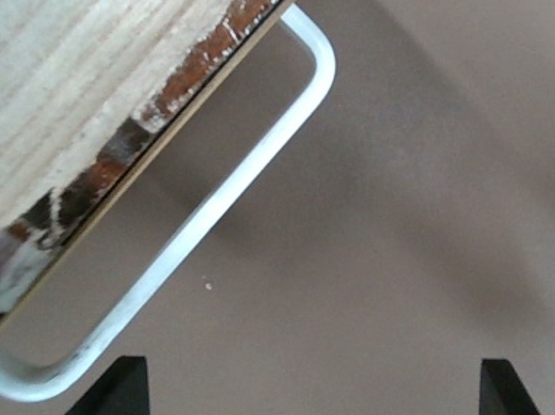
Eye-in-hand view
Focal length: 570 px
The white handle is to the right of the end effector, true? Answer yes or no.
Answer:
no
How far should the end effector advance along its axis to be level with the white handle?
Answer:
2.0 centimeters
